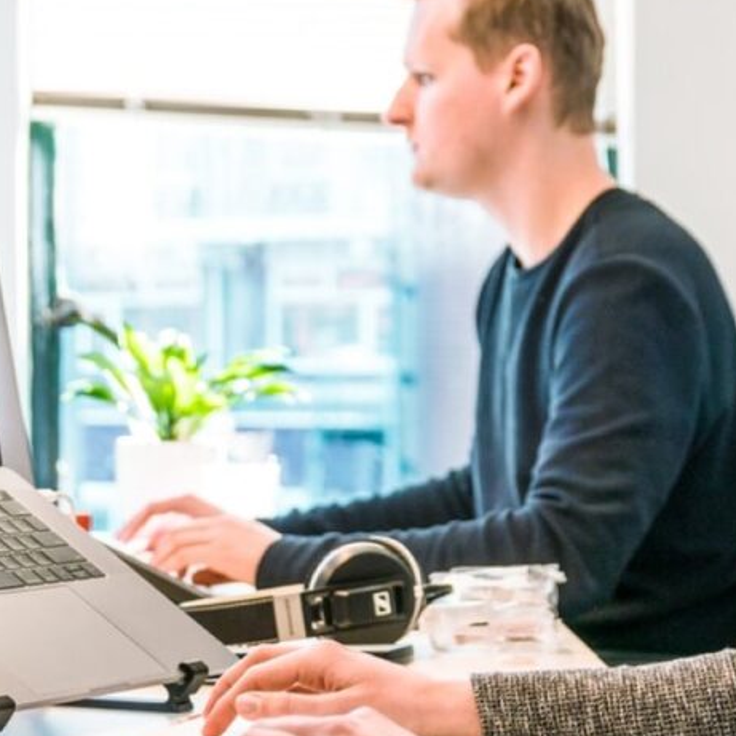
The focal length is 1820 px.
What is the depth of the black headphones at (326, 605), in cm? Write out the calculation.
Edge pixels: (217, 642), (420, 567)
True span ≈ 19.6 cm
Span in the image = √((420 - 217)² + (642 - 567)²) = 216 px
Depth = focal length × true span / span in the image = 1820 × 19.6 / 216 = 165.1 cm
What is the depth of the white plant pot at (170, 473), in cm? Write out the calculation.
Edge pixels: (114, 464), (225, 464)
True span ≈ 19.1 cm
Span in the image = 225 - 114 = 111 px
Depth = focal length × true span / span in the image = 1820 × 19.1 / 111 = 313.2 cm
